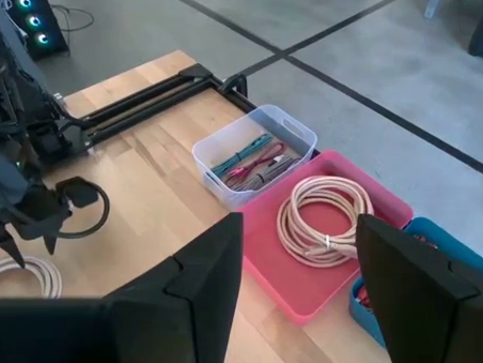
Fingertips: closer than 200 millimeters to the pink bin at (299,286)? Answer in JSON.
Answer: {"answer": false}
